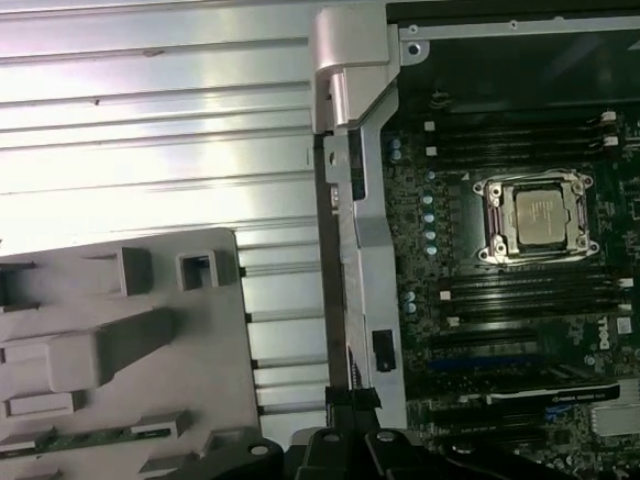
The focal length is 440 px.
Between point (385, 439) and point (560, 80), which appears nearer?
point (385, 439)

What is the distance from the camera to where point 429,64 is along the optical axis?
0.826ft

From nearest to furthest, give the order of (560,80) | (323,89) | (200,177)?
(323,89) → (560,80) → (200,177)

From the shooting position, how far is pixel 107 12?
38.2 cm

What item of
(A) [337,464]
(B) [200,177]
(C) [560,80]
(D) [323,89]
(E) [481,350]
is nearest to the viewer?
(A) [337,464]

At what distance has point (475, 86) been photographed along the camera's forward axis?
0.991 ft

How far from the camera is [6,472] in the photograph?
357 mm

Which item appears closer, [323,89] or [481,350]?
[323,89]

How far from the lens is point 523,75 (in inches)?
11.19

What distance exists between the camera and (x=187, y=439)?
361 millimetres

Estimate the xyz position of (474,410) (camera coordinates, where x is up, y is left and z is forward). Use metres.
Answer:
(-0.139, -0.126, 0.351)

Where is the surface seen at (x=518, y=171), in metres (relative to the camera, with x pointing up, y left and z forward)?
(0.057, -0.165, 0.358)

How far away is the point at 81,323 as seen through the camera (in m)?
0.363

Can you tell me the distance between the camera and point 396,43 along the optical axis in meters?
0.211

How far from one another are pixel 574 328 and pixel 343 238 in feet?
0.698

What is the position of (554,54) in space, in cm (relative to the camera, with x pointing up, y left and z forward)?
(10.7, -13.5, 24.7)

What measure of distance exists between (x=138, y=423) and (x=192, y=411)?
4.3 centimetres

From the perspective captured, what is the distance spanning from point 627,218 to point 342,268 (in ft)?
0.804

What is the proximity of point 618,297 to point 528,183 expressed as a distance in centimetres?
11.8

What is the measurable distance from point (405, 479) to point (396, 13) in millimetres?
201

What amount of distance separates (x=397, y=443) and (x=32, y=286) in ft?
1.197

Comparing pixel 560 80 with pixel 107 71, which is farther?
pixel 107 71

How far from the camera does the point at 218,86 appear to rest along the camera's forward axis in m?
0.380
